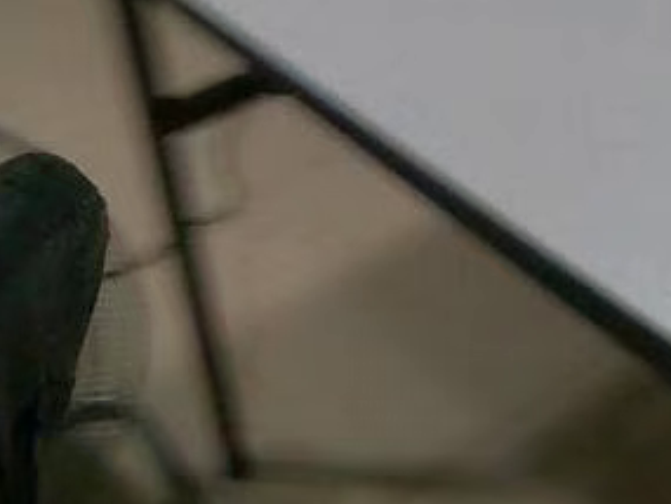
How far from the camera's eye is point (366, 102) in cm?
32.8

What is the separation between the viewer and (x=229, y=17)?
38.6cm

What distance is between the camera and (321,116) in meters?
0.344

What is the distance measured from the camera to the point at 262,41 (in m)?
0.369

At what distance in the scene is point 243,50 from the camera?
377 mm

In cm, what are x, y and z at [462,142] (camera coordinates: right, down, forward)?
(4.1, -3.5, 30.4)

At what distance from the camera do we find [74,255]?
0.300ft

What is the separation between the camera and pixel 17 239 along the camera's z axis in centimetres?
8.0

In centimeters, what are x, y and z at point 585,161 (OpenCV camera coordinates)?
(7.6, -2.8, 28.8)

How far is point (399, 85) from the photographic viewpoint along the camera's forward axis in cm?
33.4

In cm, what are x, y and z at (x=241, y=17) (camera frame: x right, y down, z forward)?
(-3.9, -9.6, 38.4)

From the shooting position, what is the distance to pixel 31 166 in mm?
93
